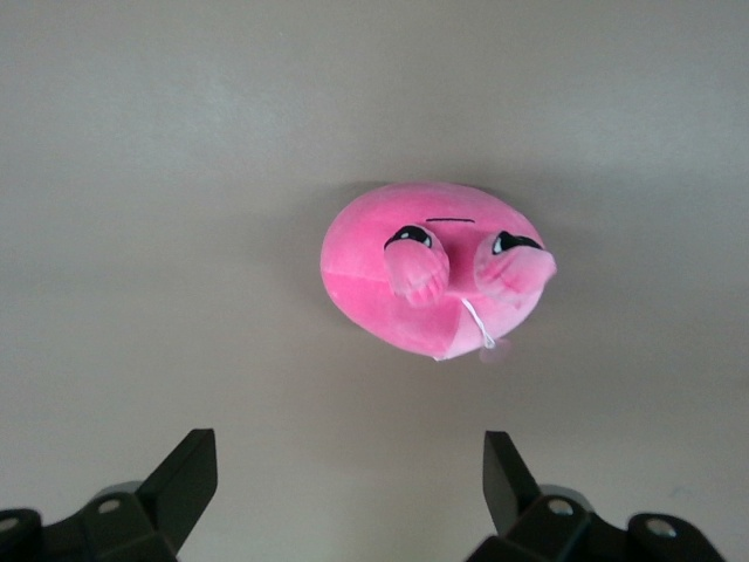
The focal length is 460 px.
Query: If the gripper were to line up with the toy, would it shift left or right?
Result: Right.
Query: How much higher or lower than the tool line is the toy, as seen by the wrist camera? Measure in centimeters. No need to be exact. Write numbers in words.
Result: Six centimetres up.
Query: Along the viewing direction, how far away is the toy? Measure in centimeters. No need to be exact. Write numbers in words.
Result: Twenty-seven centimetres.
